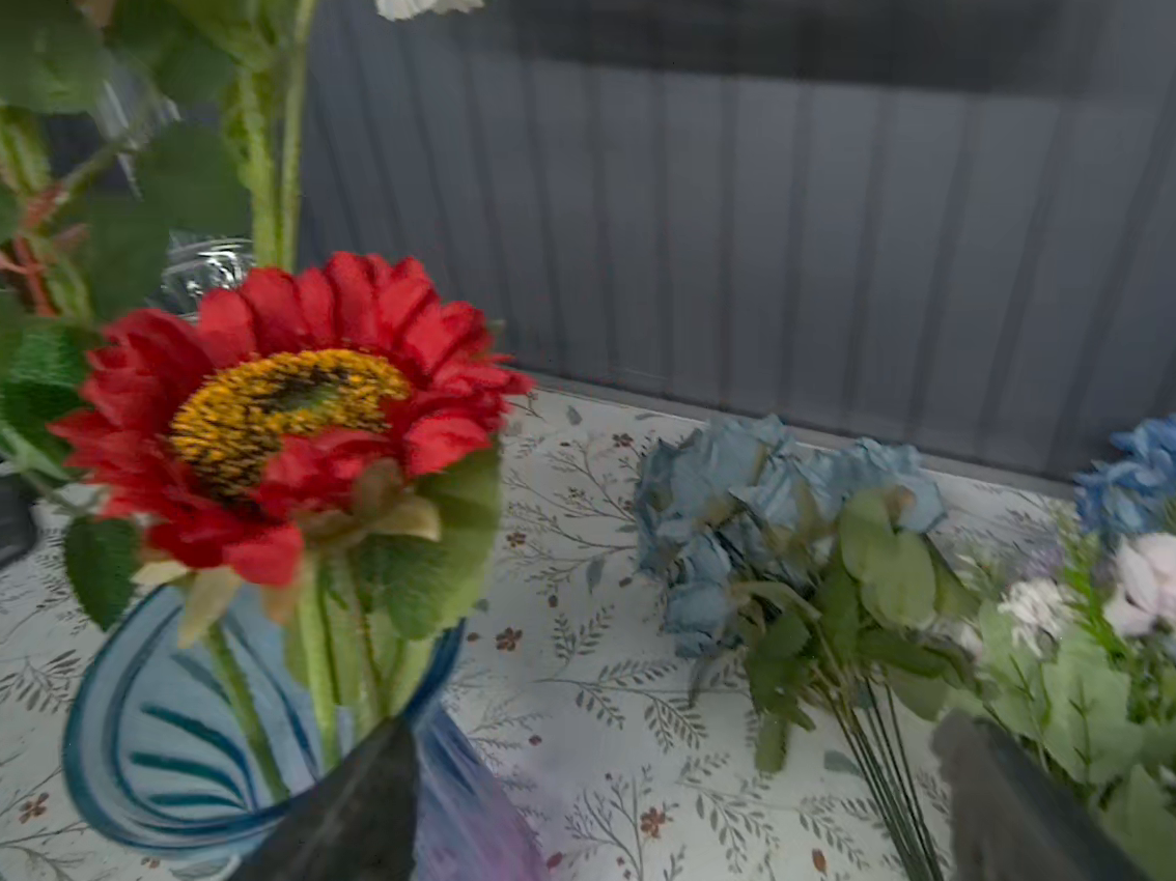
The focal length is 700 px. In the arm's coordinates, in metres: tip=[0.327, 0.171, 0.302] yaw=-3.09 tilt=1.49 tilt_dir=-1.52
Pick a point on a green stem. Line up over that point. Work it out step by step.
Green stem: pixel (244, 692)
Where the gripper would land: below the picture
Error right in the picture ~ -0.136 m
Error up in the picture ~ 0.082 m
Picture right, in the arm's axes = (cos(yaw), sin(yaw)) = (cos(-3.09), sin(-3.09)) = (-0.999, -0.052)
Picture up, in the arm's axes = (-sin(yaw), cos(yaw)) = (0.052, -0.999)
Move = error right * picture right + error up * picture up = -0.136 * (-0.999, -0.052) + 0.082 * (0.052, -0.999) = (0.140, -0.075) m
Goal = tip + move = (0.327, 0.171) + (0.140, -0.075) = (0.467, 0.096) m
Distance to move = sqrt(0.140**2 + (-0.075)**2) = 0.159 m
Lined up already (within 0.02 m)? 0.159 >= 0.02, so no
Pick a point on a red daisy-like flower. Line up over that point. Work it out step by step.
Red daisy-like flower: pixel (327, 372)
Where the gripper would land: below the picture
Error right in the picture ~ -0.086 m
Error up in the picture ~ 0.092 m
Picture right, in the arm's axes = (cos(yaw), sin(yaw)) = (cos(-3.09), sin(-3.09)) = (-0.999, -0.052)
Picture up, in the arm's axes = (-sin(yaw), cos(yaw)) = (0.052, -0.999)
Move = error right * picture right + error up * picture up = -0.086 * (-0.999, -0.052) + 0.092 * (0.052, -0.999) = (0.091, -0.087) m
Goal = tip + move = (0.327, 0.171) + (0.091, -0.087) = (0.418, 0.084) m
Distance to move = sqrt(0.091**2 + (-0.087)**2) = 0.126 m
Lined up already (within 0.02 m)? 0.126 >= 0.02, so no
